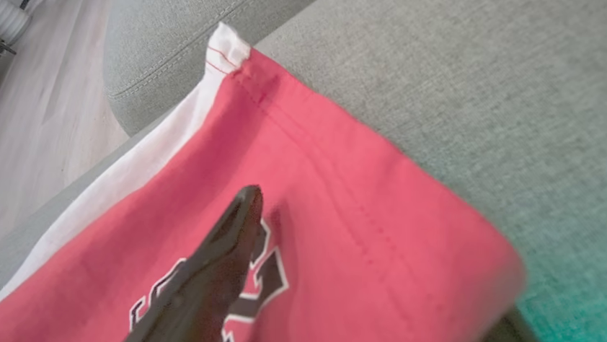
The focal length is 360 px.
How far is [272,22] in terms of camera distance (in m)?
0.31

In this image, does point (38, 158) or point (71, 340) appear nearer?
point (71, 340)

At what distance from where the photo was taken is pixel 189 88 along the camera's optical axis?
34.7 cm

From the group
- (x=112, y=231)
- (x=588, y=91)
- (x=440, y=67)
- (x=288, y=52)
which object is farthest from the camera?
(x=288, y=52)

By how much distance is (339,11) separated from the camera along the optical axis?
18.3cm

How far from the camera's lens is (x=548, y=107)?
0.10 meters

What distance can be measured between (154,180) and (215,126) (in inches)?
1.34

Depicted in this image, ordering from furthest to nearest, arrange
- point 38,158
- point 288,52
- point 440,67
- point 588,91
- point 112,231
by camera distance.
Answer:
point 38,158 → point 288,52 → point 112,231 → point 440,67 → point 588,91

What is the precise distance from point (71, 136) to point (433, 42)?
4.613ft

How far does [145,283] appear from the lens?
14.4cm

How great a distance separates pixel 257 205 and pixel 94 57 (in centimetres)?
167.7

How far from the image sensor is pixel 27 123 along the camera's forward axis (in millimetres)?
1597

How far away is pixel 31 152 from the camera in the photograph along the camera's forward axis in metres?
1.42

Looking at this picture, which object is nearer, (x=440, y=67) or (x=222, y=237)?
(x=222, y=237)

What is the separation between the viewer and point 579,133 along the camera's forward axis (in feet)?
0.30

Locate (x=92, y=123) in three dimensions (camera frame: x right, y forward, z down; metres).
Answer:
(-0.695, 1.211, -0.159)

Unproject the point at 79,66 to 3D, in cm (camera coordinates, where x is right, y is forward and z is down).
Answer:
(-94.0, 153.6, -43.9)

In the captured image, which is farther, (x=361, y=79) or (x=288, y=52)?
(x=288, y=52)

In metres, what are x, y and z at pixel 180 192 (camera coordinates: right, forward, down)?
(-0.052, 0.153, 0.009)

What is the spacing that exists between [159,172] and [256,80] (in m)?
0.06

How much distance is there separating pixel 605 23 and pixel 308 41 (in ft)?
0.41

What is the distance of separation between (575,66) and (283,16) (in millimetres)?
251

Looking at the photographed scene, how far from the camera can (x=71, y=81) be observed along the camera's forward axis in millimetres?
1522
